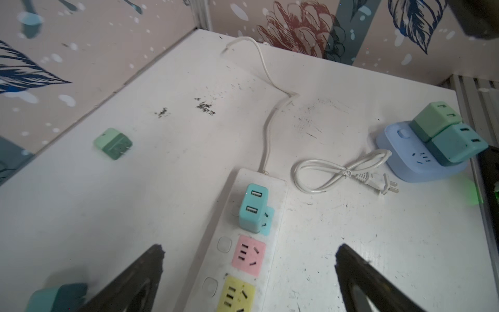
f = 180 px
Q1. Which image half, left or right, should the arm drop a lid in so it is on the other side from the blue socket hub seen at x=421, y=162?
A1. left

Q2. Which way should I slide the picture under the crop box to centre the blue socket hub seen at x=421, y=162, left or right?
A2. left

Q3. Would shifting the gripper slightly rightward, as seen by the camera, bring it nearer to the white power strip seen at x=278, y=189?
A3. yes

